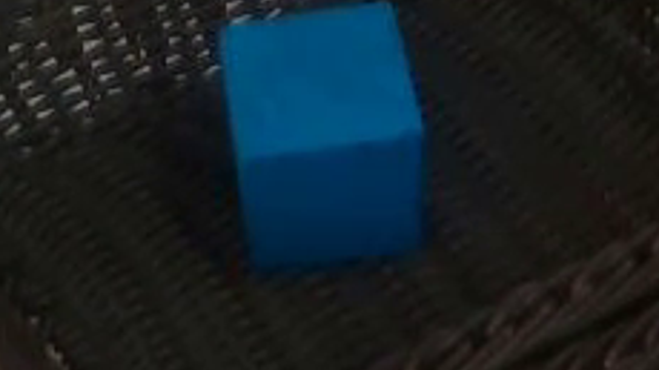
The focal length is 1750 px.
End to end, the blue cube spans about 7.1 centimeters.
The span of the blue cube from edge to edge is 5.0 centimeters.
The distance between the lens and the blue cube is 46.1 centimeters.
